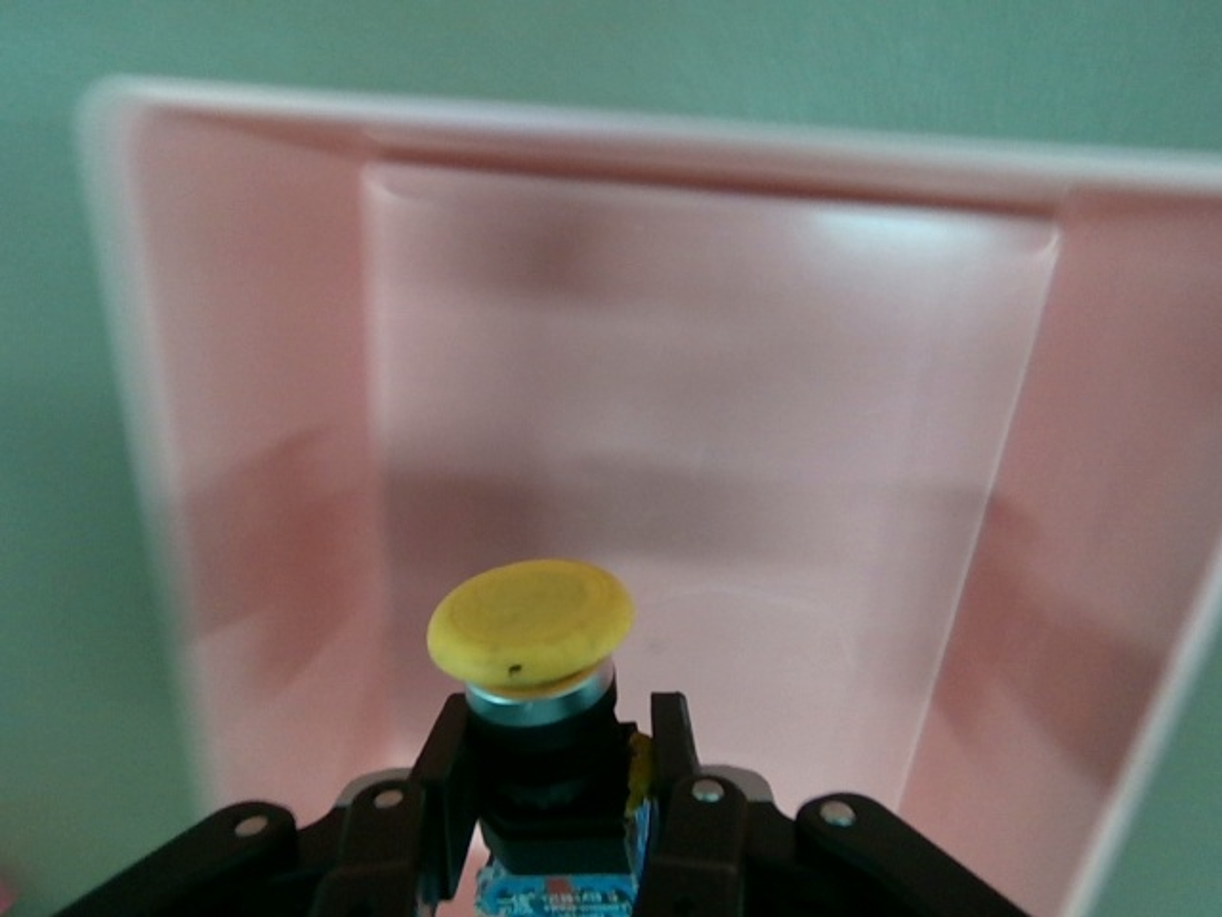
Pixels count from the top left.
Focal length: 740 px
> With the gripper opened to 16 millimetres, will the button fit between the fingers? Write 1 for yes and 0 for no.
0
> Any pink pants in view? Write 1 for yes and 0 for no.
0
